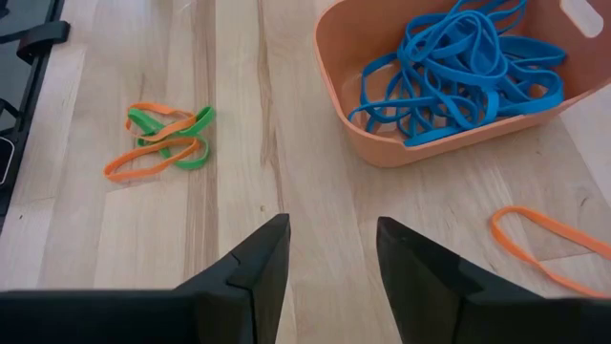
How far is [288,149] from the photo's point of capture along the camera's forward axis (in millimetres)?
225

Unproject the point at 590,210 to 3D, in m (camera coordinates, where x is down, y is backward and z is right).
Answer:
(0.021, -0.174, 0.161)

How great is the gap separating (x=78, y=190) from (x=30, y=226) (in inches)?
1.78

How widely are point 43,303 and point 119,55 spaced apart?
332 millimetres

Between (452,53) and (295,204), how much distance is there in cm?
13.6

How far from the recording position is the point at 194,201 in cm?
22.3

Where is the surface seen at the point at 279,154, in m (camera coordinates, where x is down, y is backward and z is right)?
(-0.014, -0.225, -0.020)

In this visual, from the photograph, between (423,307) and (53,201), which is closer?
(423,307)

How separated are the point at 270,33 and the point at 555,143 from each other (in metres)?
0.230

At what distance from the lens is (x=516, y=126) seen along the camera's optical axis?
0.177 meters

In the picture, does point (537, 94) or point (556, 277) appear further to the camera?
point (537, 94)

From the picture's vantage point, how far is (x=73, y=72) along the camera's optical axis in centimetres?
30.2

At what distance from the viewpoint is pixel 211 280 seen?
6.0 centimetres

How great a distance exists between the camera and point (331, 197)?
0.205 meters

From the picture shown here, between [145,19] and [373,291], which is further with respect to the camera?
[145,19]

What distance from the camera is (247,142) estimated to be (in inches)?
9.20

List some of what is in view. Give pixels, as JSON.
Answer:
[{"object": "blue bands", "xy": [466, 66]}]

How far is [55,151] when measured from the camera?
26.7 centimetres
